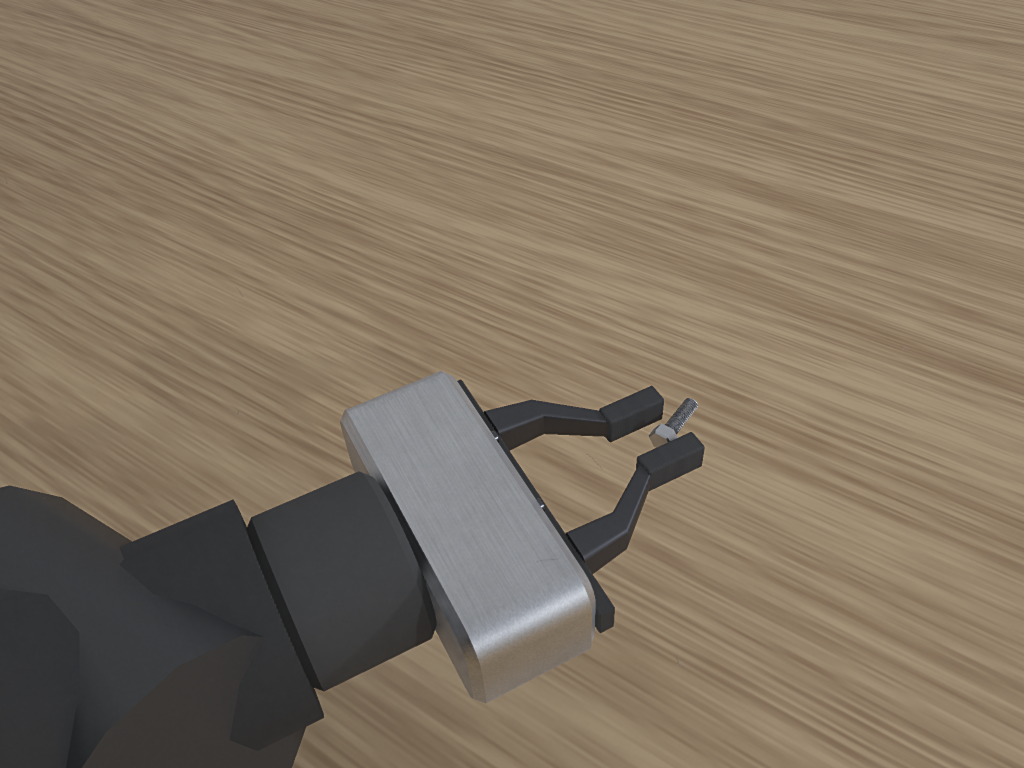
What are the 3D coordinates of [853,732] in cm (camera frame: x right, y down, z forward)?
(13.2, 13.5, 37.2)

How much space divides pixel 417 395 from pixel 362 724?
0.133m

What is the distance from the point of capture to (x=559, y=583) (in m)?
0.299

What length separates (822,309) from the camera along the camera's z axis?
0.600 m

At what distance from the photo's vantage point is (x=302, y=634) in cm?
29.4

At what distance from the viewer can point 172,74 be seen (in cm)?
92.4

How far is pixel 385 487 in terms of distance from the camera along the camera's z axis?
0.328m

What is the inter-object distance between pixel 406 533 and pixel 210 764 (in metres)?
0.089

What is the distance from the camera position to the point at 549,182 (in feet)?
2.426

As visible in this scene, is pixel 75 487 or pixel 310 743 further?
pixel 75 487

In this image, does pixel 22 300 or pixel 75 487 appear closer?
pixel 75 487

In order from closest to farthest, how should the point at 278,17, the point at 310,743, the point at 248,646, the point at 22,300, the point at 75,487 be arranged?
the point at 248,646 → the point at 310,743 → the point at 75,487 → the point at 22,300 → the point at 278,17

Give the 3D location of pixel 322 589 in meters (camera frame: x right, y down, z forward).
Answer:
(-0.058, 0.063, 0.297)

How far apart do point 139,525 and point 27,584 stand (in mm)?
188

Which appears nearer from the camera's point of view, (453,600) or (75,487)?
(453,600)

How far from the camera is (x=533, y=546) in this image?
0.309 m

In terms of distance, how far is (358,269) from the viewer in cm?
64.2

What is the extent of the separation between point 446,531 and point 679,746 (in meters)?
0.136

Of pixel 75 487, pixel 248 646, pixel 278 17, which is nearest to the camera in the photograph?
pixel 248 646

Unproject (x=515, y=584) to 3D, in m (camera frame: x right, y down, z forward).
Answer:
(0.001, 0.062, 0.300)

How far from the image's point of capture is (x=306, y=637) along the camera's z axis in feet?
0.968

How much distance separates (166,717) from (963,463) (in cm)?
40.0

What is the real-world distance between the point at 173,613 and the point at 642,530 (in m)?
0.240
